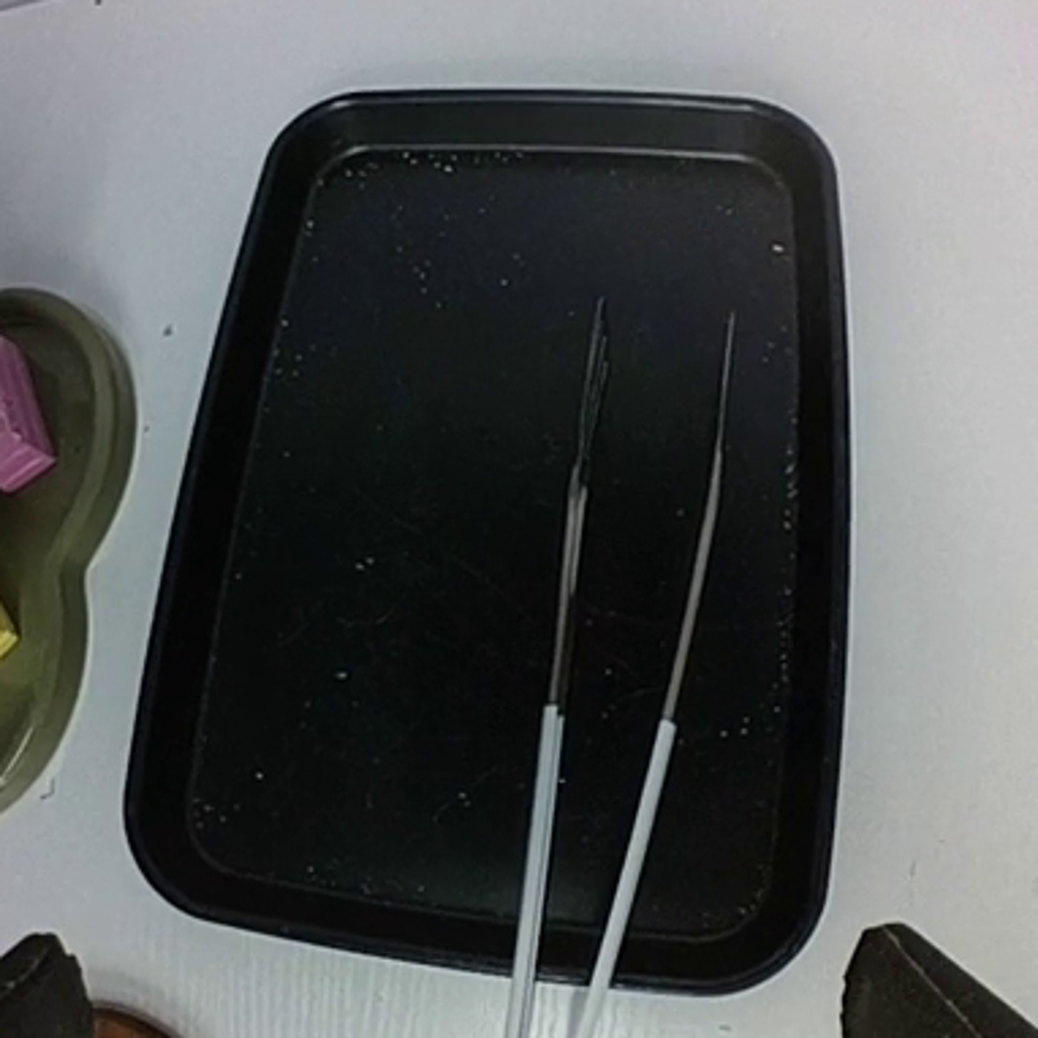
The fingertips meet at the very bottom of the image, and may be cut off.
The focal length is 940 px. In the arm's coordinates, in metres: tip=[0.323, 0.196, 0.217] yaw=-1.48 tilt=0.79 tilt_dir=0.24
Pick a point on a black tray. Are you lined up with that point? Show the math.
Black tray: at (275, 414)
Where the gripper would land if lowered vertically: (568, 879)
Offset right in the picture ≈ -0.108 m
Offset up in the picture ≈ 0.180 m
Picture right, in the arm's axes = (cos(yaw), sin(yaw)) = (cos(-1.48), sin(-1.48)) = (0.091, -0.996)
Picture up, in the arm's axes = (-sin(yaw), cos(yaw)) = (0.996, 0.091)
Move = offset right · picture right + offset up · picture up = -0.108 · (0.091, -0.996) + 0.180 · (0.996, 0.091) = (0.169, 0.124) m
Target = tip + move = (0.323, 0.196) + (0.169, 0.124) = (0.492, 0.320) m
Distance to move = √(0.169² + 0.124²) = 0.210 m
Lined up (within 0.02 m)? 0.210 ≥ 0.02, so no
